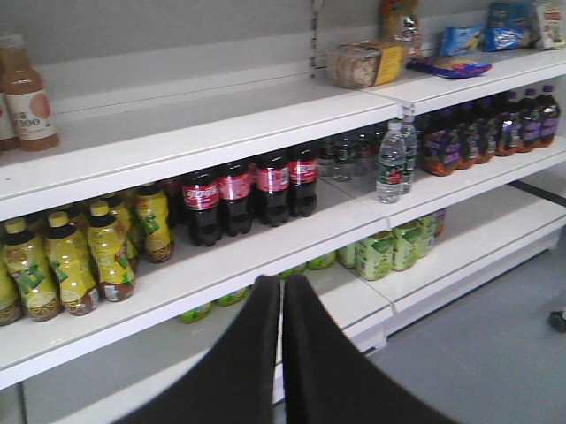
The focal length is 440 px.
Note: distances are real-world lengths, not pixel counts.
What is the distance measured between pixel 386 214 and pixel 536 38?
2.863 feet

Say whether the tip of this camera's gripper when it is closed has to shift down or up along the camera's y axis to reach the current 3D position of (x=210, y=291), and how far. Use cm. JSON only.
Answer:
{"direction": "down", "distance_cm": 15.9}

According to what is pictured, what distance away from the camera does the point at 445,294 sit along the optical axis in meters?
1.390

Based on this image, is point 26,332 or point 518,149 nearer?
point 26,332

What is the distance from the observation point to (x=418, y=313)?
1.346 metres

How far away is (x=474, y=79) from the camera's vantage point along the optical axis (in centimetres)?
112.1

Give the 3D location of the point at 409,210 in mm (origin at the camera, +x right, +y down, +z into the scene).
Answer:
(335, 32, 1159)

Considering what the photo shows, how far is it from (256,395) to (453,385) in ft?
4.203

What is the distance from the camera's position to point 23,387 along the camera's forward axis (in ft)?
3.295

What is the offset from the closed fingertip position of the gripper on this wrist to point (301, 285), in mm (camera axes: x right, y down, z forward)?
(5, -8, -11)

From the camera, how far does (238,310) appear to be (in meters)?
1.189

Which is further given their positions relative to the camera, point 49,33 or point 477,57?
point 477,57

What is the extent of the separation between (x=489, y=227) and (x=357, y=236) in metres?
0.707

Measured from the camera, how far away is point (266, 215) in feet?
3.524

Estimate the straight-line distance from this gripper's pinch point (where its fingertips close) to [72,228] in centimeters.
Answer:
75.2

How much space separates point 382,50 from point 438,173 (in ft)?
1.452

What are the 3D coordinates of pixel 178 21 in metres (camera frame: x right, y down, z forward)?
(-0.235, -0.401, 0.994)

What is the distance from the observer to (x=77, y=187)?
0.672 m

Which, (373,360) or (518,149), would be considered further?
(518,149)

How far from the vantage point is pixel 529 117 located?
138.9 centimetres

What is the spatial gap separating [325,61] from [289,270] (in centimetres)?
60.3

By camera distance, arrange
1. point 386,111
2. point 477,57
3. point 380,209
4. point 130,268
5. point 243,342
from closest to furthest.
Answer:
point 243,342
point 130,268
point 386,111
point 380,209
point 477,57

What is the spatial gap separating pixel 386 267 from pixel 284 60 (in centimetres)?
65.5

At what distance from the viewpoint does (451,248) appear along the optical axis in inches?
56.53

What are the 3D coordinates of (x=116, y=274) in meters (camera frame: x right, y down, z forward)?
(-0.313, 0.143, 0.832)

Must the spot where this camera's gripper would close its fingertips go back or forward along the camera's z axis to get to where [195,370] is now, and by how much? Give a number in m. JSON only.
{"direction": "back", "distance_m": 0.049}

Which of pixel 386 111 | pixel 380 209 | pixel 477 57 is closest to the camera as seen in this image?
pixel 386 111
